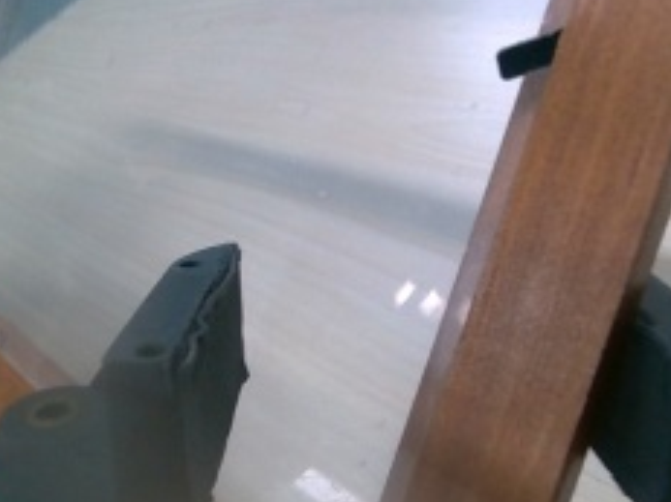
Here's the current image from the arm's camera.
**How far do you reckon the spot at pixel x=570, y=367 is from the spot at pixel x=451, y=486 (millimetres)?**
20 millimetres

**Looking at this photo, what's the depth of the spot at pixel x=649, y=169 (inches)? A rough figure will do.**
3 inches

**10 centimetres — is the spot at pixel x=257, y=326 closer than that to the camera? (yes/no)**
no

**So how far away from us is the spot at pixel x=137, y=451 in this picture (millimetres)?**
74 millimetres

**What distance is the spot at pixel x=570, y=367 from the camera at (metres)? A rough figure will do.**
0.07 metres

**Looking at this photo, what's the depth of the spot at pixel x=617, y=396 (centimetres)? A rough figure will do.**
8 centimetres

